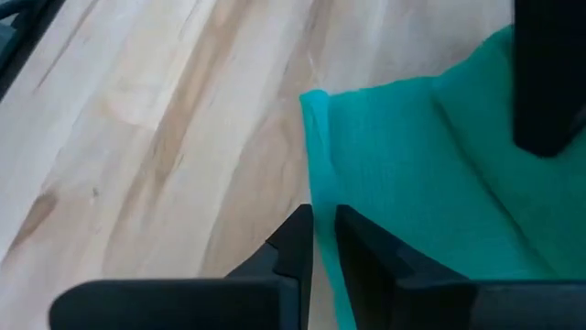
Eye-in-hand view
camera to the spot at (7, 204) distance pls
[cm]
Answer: It's about 13.6 cm away.
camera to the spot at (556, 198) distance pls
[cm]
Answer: It's about 8.8 cm away.
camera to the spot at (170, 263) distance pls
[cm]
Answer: It's about 11.7 cm away.
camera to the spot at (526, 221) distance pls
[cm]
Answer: It's about 9.5 cm away.
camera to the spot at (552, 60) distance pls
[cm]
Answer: It's about 7.9 cm away.
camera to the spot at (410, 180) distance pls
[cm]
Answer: It's about 11.2 cm away.
